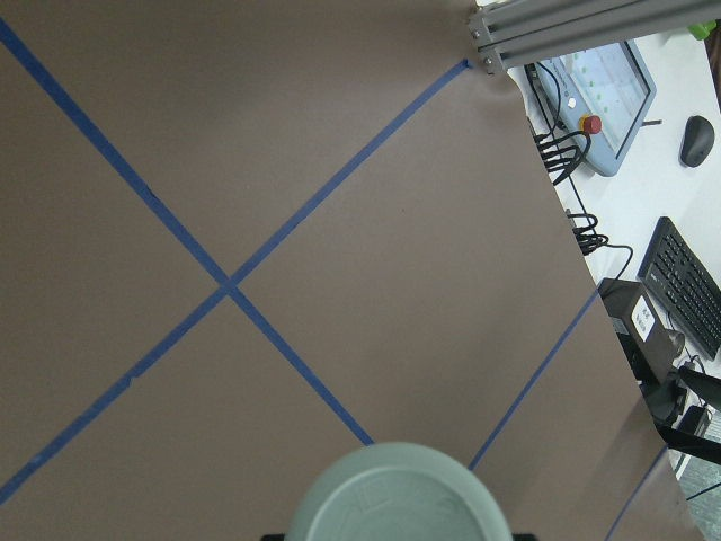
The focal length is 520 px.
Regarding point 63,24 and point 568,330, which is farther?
point 568,330

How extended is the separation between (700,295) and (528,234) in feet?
2.46

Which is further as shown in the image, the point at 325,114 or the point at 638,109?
the point at 638,109

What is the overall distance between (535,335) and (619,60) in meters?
0.51

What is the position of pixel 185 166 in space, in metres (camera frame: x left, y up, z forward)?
(0.137, 0.083, 0.408)

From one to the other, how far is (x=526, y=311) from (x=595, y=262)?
33.0 centimetres

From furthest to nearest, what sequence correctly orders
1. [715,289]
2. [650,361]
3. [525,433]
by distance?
[715,289]
[650,361]
[525,433]

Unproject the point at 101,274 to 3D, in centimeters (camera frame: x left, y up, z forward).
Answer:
(18.9, -0.1, 38.3)

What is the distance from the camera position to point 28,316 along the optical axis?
0.36 meters

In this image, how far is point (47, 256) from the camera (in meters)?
0.36

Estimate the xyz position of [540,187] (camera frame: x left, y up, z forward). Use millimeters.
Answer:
(-226, 107, 660)

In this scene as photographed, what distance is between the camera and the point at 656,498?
0.96 meters

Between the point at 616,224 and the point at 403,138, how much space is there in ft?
1.98

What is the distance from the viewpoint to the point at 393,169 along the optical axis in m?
0.52

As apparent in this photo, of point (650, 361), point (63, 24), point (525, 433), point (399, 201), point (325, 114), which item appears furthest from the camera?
point (650, 361)

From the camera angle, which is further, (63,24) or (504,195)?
(504,195)

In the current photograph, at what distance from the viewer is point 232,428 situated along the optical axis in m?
0.46

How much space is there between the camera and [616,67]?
86.6 cm

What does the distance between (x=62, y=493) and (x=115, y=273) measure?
0.17 metres

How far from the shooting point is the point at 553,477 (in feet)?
2.48

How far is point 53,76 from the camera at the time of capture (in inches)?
13.85

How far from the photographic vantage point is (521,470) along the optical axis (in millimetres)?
709

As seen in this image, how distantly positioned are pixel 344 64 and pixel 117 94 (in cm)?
19.9
